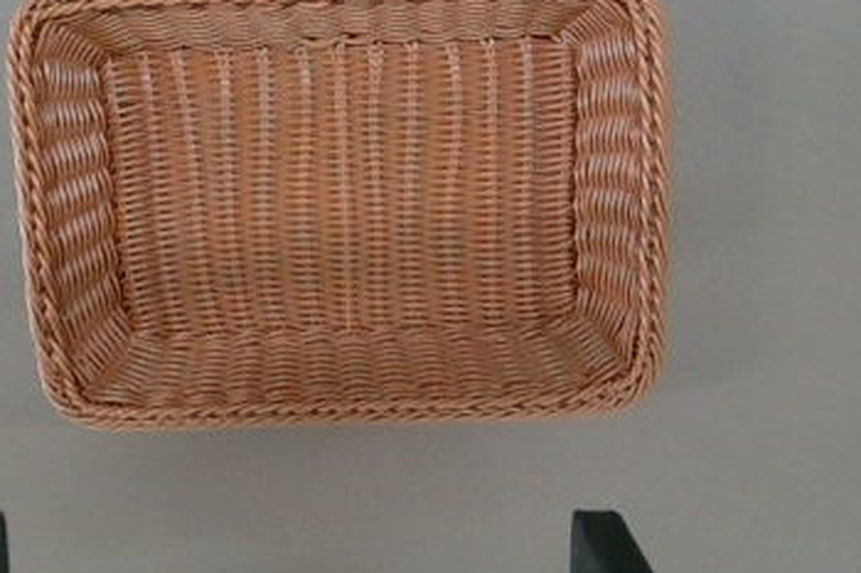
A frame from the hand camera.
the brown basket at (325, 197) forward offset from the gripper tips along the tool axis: 0.403 metres
